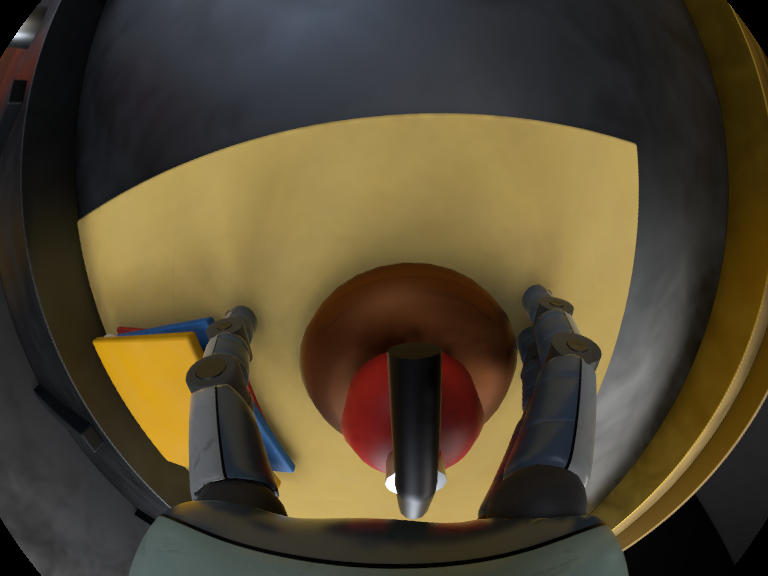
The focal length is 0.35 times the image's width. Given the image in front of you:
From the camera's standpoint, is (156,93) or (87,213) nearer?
(156,93)

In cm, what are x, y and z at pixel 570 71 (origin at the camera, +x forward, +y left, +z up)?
(8.3, -9.6, 11.2)

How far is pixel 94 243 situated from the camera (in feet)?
0.388

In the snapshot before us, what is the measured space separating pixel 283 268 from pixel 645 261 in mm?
213

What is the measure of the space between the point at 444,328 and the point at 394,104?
96mm

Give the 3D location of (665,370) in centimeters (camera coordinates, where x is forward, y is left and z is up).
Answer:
(14.2, -25.9, -7.6)

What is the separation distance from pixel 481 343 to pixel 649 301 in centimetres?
14.6

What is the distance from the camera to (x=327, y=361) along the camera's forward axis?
4.25 inches

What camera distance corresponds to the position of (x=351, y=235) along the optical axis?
0.374 ft

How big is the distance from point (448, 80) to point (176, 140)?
0.471ft

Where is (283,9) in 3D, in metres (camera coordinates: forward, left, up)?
(0.078, 0.052, 0.143)

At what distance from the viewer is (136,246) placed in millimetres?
118

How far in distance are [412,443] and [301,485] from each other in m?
0.197

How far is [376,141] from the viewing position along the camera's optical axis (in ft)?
0.329

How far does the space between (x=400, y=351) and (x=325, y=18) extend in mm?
150

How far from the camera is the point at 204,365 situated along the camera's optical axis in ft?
0.245

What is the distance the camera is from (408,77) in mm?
93

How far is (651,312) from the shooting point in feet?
0.407

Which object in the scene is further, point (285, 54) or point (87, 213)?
point (87, 213)

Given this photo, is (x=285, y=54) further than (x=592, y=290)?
No

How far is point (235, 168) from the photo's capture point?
0.105 m
